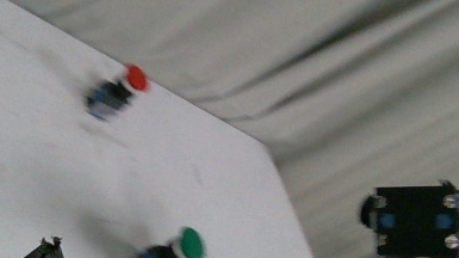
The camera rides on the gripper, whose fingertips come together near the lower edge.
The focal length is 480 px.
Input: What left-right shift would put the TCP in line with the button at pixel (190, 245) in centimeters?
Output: 2.6cm to the left
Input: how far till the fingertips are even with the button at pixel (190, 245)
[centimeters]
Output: Roughly 29.1cm
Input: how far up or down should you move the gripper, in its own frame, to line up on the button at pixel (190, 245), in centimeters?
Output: 25.8cm down
